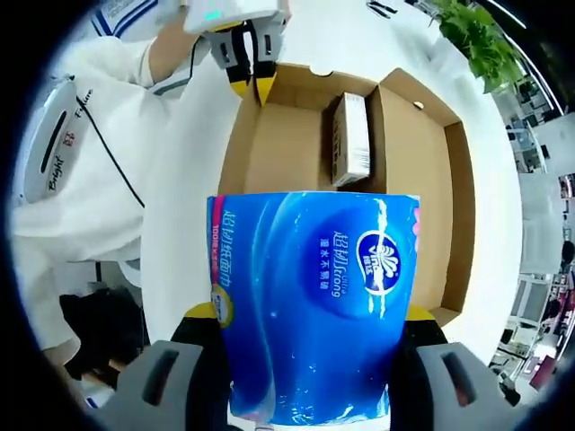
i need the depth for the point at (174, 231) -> I'd say 22.9 cm.
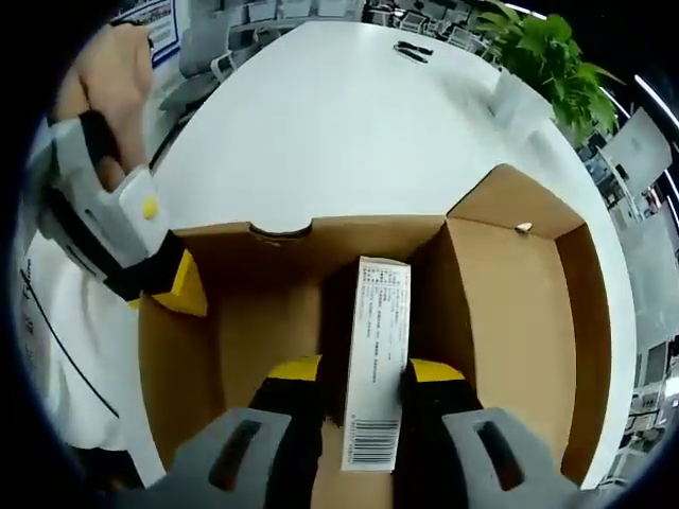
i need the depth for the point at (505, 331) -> I'd say 8.9 cm.
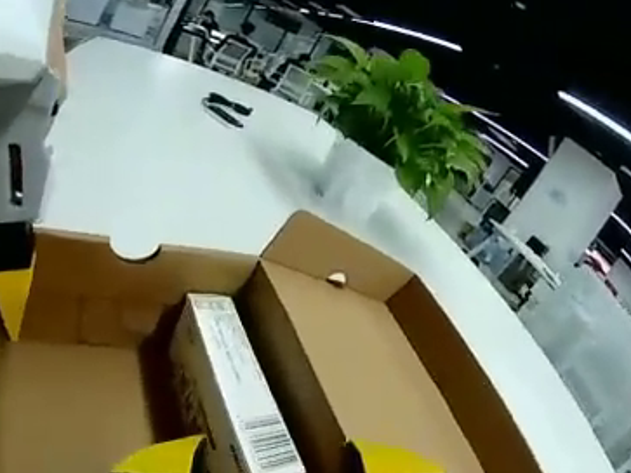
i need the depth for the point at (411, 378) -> I'd say 24.0 cm.
